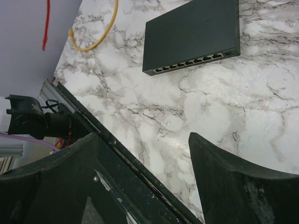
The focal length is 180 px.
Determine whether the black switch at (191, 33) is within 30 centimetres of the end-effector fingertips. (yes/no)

Yes.

